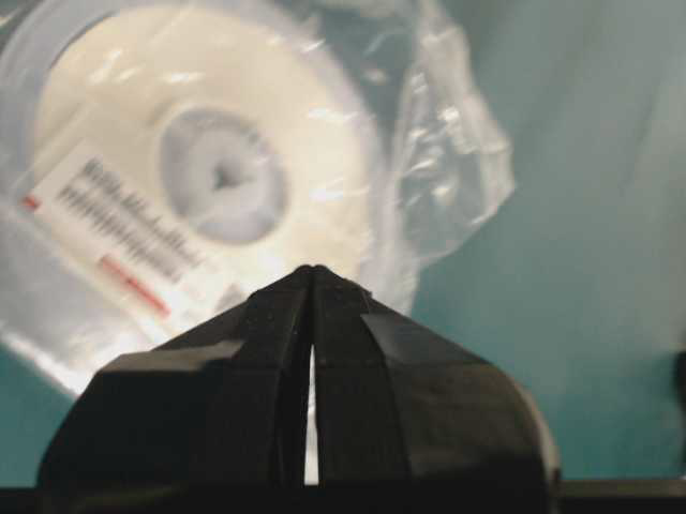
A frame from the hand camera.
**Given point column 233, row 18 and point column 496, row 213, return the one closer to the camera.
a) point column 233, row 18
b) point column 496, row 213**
a) point column 233, row 18

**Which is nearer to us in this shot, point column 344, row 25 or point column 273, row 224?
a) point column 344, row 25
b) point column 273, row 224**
b) point column 273, row 224

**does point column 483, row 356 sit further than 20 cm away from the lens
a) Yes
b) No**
a) Yes

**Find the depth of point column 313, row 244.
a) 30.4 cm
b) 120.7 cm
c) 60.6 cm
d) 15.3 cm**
a) 30.4 cm

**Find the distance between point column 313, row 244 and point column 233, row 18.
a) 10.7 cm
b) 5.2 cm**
a) 10.7 cm

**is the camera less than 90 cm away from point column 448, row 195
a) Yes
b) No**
a) Yes

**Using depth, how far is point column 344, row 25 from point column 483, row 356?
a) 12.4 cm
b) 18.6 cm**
b) 18.6 cm

